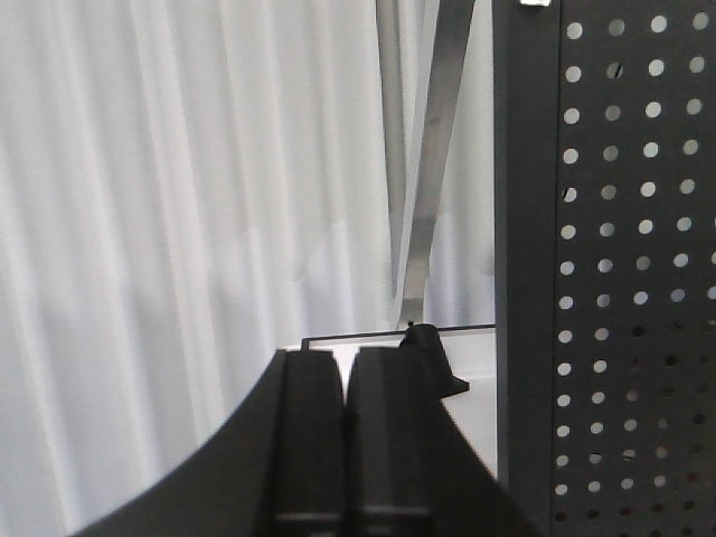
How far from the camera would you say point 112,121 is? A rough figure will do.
939 mm
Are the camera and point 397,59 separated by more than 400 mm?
Yep
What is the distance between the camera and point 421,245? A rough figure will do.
721 mm
